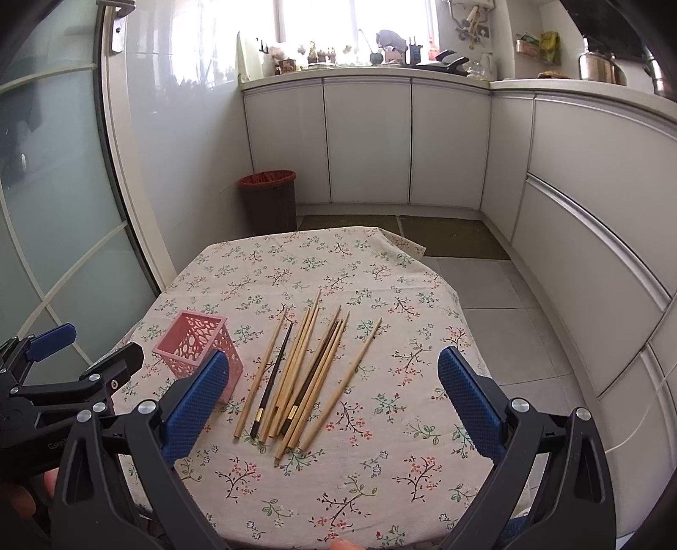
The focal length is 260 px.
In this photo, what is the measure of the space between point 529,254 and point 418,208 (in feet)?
2.125

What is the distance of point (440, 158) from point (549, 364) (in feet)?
3.315

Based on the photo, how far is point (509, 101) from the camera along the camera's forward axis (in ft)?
2.305

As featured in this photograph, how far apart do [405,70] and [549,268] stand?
100.3 centimetres

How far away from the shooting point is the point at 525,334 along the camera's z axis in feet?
2.153

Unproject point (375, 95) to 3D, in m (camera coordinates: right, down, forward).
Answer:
(0.189, -0.835, 0.951)

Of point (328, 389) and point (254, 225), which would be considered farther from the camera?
point (254, 225)

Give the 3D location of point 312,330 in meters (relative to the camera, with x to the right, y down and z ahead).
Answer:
(-0.033, 0.078, 0.408)

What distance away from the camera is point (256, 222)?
1153mm

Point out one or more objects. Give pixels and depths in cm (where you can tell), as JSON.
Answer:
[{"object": "red liner", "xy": [269, 177]}, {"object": "floral tablecloth", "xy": [381, 457], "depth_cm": 24.1}, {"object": "pink perforated square holder", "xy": [196, 345], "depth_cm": 32.9}]

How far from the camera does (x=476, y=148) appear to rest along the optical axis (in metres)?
1.018

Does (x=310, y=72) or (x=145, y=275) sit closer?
(x=145, y=275)

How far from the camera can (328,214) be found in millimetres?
1371

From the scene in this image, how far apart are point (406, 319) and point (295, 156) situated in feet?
3.508

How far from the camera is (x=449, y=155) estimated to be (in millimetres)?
1073

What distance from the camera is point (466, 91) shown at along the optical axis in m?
0.856

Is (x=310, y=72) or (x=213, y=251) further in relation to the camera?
(x=310, y=72)

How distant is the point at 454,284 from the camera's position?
881 millimetres
